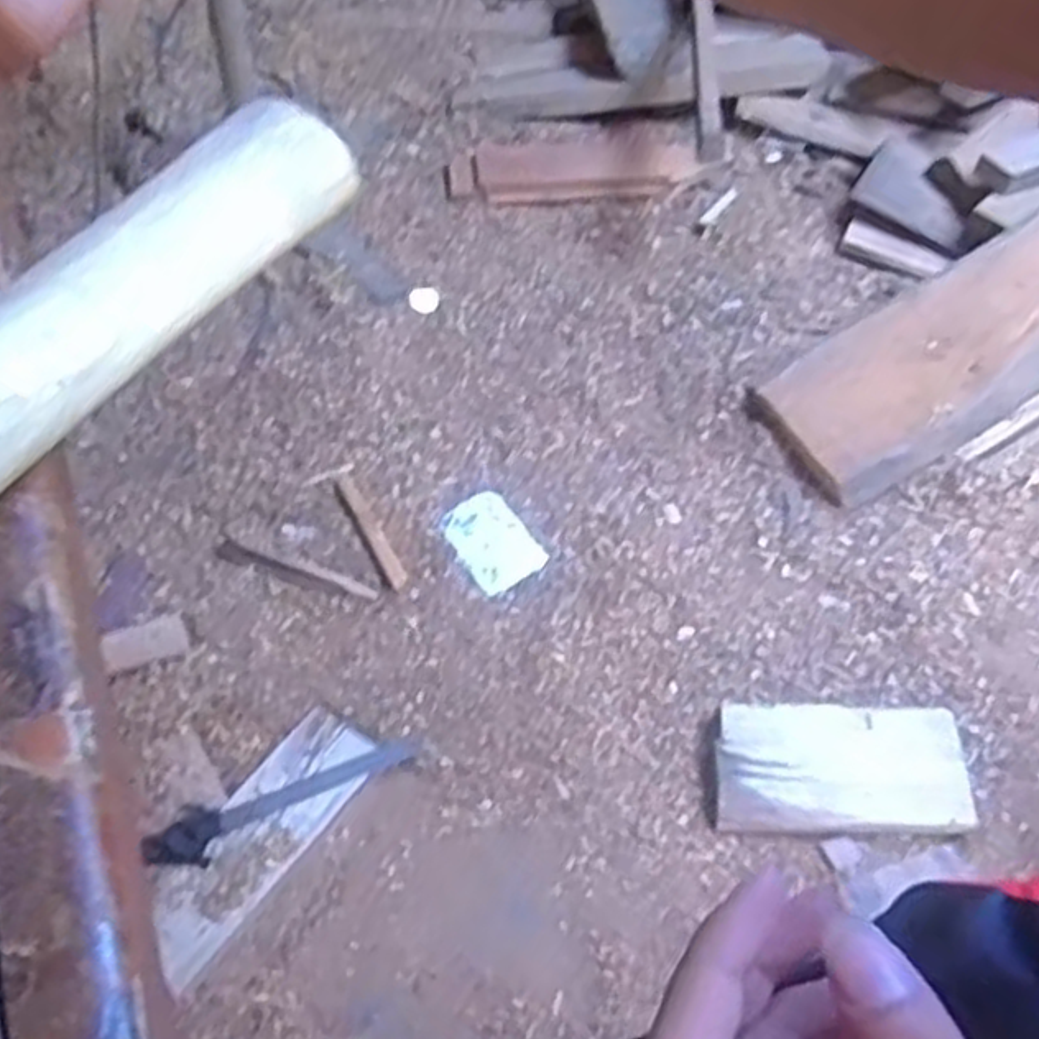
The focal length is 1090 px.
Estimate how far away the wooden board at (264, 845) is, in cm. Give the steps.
Endpoints: (366, 736), (164, 977)
Actual size ~ 29.9 cm
Size in the image = sqrt((366 - 164)**2 + (977 - 736)**2) = 314 px
Depth = focal length * actual size / size in the image = 1090 * 29.9 / 314 = 103.8 cm
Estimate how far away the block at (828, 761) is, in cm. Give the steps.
Endpoints: (712, 768), (968, 769)
Actual size ~ 26.0 cm
Size in the image = sqrt((968 - 712)**2 + (769 - 768)**2) = 256 px
Depth = focal length * actual size / size in the image = 1090 * 26.0 / 256 = 110.7 cm
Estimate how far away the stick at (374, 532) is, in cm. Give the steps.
Endpoints: (338, 473), (403, 590)
Actual size ~ 15.1 cm
Size in the image = sqrt((403 - 338)**2 + (590 - 473)**2) = 134 px
Depth = focal length * actual size / size in the image = 1090 * 15.1 / 134 = 122.8 cm
